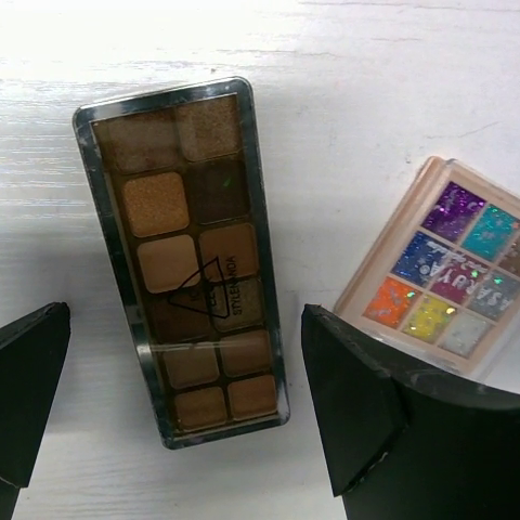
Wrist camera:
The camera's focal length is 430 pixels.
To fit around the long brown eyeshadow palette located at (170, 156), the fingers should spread 2in.
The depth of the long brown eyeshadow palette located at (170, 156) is 5in.
